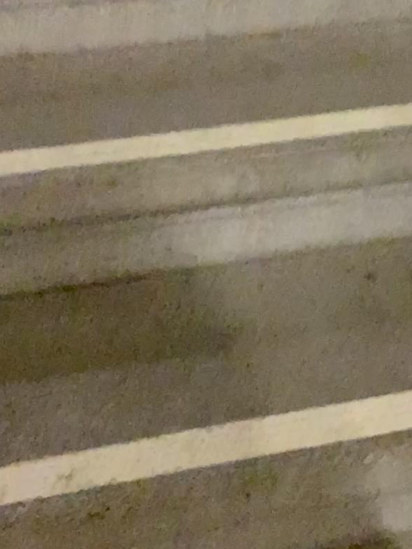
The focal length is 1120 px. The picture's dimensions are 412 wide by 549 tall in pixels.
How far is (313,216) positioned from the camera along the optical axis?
1.29 meters

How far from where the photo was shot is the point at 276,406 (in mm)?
1050

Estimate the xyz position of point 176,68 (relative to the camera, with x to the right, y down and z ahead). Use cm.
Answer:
(-4, -25, 135)

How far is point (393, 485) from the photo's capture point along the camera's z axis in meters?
1.03

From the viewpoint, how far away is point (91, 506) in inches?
38.9

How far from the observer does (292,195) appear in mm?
1264

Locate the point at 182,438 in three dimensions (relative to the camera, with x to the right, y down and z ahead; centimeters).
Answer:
(-2, 15, 101)

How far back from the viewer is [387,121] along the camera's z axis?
1197mm

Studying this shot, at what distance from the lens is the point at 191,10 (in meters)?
1.44

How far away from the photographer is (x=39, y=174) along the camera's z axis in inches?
45.5

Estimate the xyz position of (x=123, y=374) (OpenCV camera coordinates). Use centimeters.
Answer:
(-8, 10, 110)

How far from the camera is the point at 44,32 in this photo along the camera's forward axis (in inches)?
55.0
